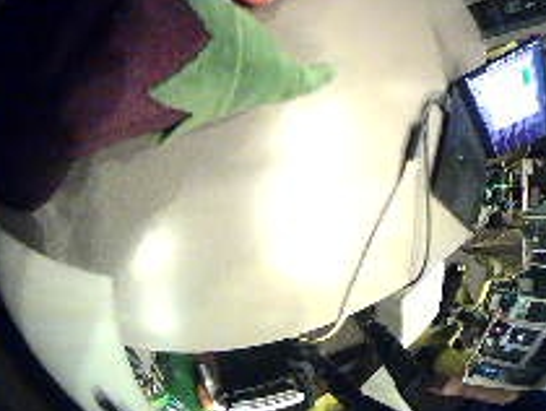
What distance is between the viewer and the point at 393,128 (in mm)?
203

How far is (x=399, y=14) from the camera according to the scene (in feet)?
0.546

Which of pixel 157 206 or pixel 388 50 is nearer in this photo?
pixel 157 206

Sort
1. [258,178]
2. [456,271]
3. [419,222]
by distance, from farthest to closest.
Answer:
[456,271] → [419,222] → [258,178]

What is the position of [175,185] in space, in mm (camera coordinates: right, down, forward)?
(-73, -11, 142)

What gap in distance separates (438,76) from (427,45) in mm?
67

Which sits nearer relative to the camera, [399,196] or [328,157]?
[328,157]

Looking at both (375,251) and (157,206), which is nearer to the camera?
(157,206)

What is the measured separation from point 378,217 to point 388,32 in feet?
0.874

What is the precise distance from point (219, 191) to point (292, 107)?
3.67 inches

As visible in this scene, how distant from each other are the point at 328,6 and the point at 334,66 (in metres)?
0.081

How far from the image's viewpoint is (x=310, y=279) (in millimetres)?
201

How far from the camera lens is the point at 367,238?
0.220 meters

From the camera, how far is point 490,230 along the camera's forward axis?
0.776 meters

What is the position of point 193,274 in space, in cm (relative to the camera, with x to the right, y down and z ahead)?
(-6.5, 5.8, 16.1)

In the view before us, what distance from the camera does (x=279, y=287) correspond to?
190 millimetres

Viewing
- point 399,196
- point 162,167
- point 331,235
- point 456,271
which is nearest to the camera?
point 162,167

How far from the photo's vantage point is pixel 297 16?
133 mm

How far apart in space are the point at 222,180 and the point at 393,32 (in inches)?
12.27

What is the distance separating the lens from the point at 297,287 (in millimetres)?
198

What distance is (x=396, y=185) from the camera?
0.221 metres

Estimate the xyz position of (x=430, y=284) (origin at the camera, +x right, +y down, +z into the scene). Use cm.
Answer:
(93.4, 58.4, 98.3)

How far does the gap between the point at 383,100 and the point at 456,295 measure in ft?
8.424
